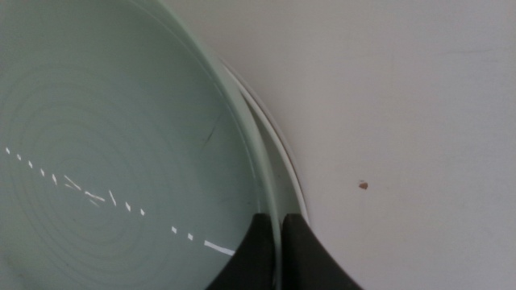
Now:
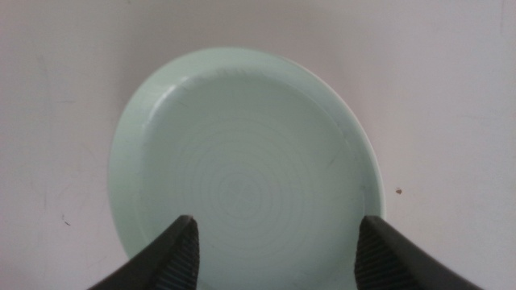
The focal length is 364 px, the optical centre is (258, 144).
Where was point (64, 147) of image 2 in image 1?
out of view
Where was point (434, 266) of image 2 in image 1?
on the gripper
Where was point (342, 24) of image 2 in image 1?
out of view
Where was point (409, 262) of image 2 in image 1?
on the gripper
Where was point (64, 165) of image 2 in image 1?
out of view
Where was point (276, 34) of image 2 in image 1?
out of view
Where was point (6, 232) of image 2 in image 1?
out of view
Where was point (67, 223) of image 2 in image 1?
out of view
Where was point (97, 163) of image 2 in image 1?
out of view
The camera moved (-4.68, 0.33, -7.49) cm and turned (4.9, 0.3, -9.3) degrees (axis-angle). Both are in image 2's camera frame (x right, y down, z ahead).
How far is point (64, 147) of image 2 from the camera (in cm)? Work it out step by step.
Same point in image 1: out of view, so can't triangulate
Estimated depth ≈ 30.7 cm
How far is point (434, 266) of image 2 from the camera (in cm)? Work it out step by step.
Same point in image 1: it moves with the camera, so can't triangulate
Estimated depth ≈ 8.6 cm
